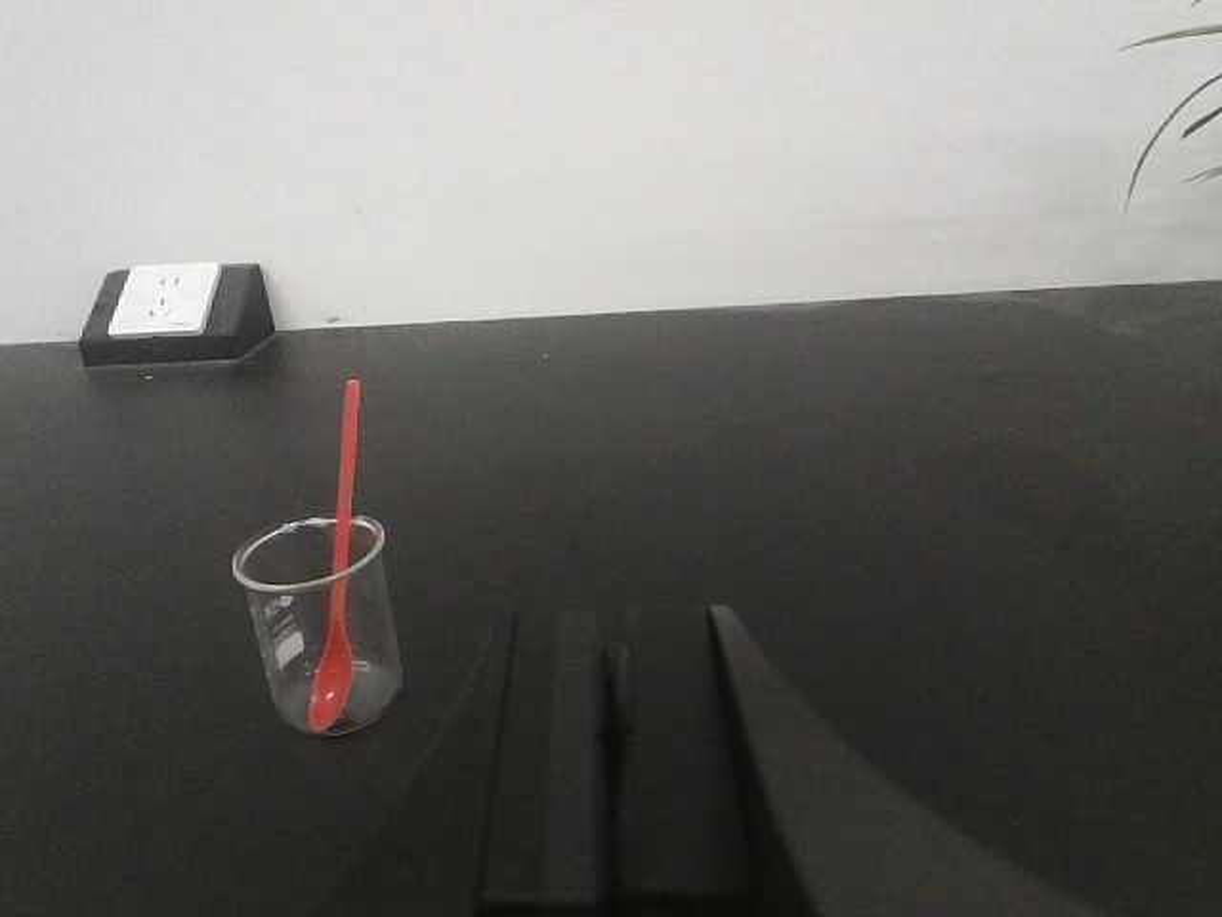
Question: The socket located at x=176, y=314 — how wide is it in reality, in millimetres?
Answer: 86

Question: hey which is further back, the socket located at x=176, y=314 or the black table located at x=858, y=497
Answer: socket

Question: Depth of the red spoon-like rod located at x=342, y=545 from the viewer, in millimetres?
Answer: 390

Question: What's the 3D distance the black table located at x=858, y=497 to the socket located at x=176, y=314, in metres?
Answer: 0.635

